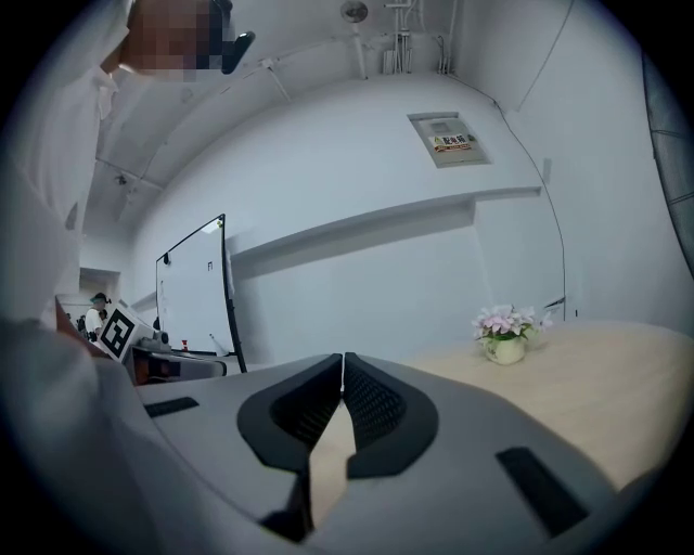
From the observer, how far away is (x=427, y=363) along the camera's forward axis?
53.9cm

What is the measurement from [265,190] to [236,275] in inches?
27.53

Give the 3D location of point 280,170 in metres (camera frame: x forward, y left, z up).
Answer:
(1.046, 0.492, 0.753)

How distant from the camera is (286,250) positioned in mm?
1115

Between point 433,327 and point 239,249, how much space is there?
138.3 centimetres

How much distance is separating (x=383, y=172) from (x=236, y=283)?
4.356 ft

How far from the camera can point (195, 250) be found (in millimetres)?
941

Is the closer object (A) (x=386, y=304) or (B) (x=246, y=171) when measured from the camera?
(A) (x=386, y=304)

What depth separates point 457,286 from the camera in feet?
2.99

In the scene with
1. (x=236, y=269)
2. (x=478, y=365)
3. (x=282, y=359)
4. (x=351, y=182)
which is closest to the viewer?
(x=478, y=365)

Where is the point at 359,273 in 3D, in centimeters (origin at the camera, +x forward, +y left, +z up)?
(101.8, -7.7, -0.6)

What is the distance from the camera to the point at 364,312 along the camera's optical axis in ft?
3.24

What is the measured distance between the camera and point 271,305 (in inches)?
43.03

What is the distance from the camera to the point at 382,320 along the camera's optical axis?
0.96m

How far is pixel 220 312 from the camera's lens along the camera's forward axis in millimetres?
834

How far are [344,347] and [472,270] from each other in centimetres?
95.8

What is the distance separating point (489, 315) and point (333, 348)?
0.87 metres

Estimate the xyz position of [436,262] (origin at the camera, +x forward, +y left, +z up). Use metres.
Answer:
(0.950, -0.558, 0.062)

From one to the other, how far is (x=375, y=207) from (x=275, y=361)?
4.018ft

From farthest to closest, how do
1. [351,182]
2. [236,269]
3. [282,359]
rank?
[236,269] > [282,359] > [351,182]

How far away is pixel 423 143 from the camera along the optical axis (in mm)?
885

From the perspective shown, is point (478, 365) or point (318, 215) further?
point (318, 215)

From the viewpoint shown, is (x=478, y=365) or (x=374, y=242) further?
(x=374, y=242)
